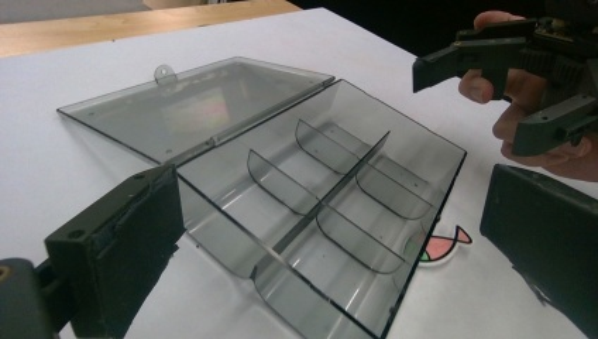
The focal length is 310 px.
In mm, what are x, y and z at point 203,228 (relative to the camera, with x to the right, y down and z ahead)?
(-49, 31, 160)

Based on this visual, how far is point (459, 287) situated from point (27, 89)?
1.110 ft

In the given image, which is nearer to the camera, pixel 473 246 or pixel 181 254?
pixel 181 254

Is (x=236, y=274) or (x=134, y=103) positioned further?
(x=134, y=103)

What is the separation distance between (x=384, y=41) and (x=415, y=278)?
1.475 ft

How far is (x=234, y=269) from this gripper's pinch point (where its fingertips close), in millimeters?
82

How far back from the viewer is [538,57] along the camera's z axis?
0.677ft

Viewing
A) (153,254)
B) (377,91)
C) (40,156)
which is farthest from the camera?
(377,91)

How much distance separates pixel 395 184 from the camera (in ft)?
0.841

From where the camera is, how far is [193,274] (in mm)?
161

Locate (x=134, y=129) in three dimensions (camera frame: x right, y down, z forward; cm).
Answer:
(-11.9, -2.9, 22.3)

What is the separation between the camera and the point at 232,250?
0.153 m

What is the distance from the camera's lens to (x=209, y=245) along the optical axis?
0.544 ft

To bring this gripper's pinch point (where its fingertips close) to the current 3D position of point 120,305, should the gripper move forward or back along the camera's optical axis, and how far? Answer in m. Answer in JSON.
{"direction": "back", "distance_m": 0.052}

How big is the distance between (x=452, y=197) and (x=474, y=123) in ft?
0.568

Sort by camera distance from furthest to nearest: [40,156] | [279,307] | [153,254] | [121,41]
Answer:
[121,41] > [40,156] > [279,307] > [153,254]

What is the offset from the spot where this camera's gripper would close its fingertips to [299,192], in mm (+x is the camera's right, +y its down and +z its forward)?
(-9, 11, 108)

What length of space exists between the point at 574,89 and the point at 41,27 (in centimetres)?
47.5

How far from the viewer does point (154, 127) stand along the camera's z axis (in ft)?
0.754

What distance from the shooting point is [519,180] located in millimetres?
67

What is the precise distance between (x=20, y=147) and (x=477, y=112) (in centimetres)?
48.2

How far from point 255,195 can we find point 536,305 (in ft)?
0.671

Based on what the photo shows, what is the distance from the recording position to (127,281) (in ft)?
0.206

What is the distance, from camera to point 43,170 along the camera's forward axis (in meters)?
0.182

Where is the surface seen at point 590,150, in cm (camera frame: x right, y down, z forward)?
(21.9, -1.4, 22.7)

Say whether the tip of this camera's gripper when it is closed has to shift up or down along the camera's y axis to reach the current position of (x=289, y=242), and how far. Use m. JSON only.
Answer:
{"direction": "down", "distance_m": 0.035}

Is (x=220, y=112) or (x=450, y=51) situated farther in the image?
(x=220, y=112)
